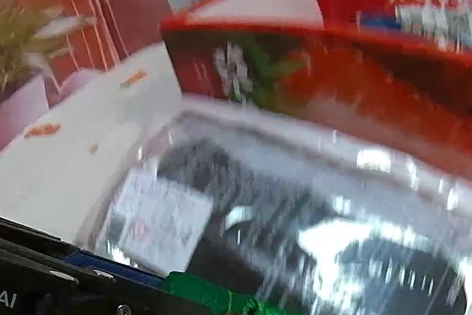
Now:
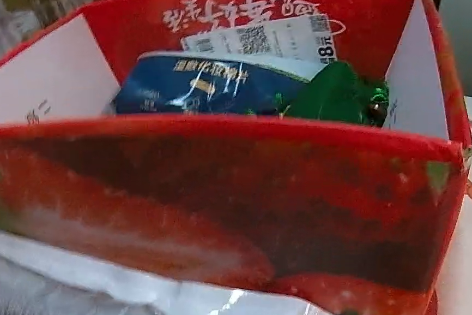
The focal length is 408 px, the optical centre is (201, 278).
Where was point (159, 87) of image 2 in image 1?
hidden
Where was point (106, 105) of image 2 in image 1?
hidden
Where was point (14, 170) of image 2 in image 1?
[324, 64]
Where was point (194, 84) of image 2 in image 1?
hidden
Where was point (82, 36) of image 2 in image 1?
out of view
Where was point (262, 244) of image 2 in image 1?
out of view
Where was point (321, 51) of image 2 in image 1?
out of view
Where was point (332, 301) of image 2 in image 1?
out of view
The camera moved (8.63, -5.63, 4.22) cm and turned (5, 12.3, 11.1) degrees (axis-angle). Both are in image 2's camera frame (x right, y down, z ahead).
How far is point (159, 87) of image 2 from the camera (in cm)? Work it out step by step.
Same point in image 1: hidden, so can't triangulate
Estimated depth ≈ 26.9 cm
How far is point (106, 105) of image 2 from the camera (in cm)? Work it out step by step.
Same point in image 1: hidden, so can't triangulate
Estimated depth ≈ 36.8 cm
